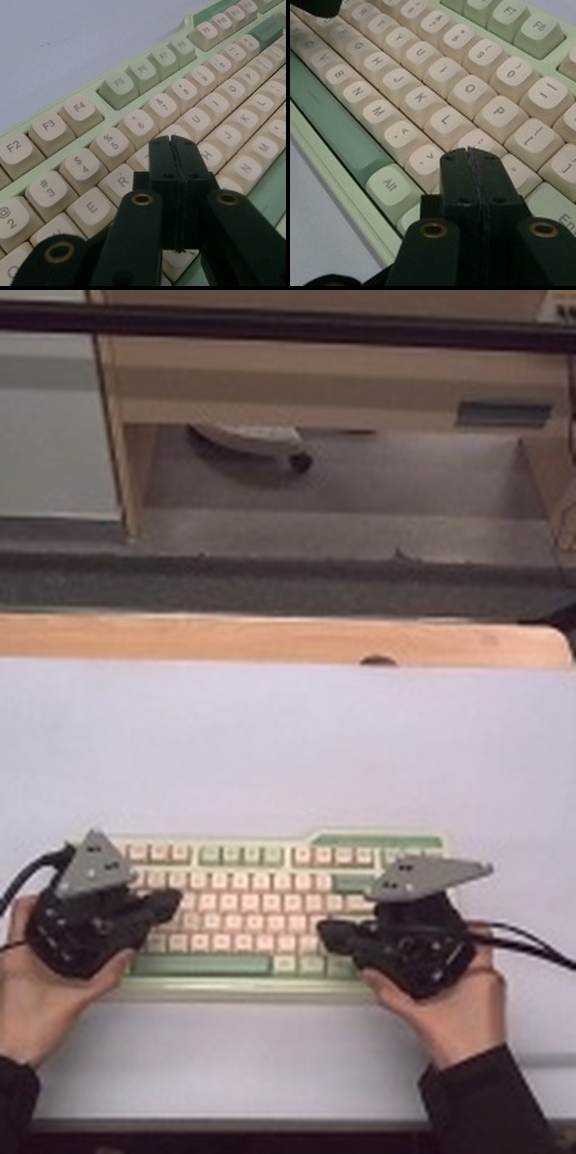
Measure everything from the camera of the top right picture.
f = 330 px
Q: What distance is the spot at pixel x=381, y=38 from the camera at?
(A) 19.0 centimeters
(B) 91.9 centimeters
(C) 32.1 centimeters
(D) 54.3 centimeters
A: A
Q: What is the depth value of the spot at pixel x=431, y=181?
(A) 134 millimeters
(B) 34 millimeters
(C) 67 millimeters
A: A
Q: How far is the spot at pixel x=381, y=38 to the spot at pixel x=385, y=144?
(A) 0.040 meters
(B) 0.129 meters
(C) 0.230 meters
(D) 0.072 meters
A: D
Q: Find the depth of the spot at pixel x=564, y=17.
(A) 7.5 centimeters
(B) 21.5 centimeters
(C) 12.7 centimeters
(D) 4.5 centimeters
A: B
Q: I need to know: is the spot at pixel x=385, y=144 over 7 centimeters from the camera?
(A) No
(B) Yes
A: B
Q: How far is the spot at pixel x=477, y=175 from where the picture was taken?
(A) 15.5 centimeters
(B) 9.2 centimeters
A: B
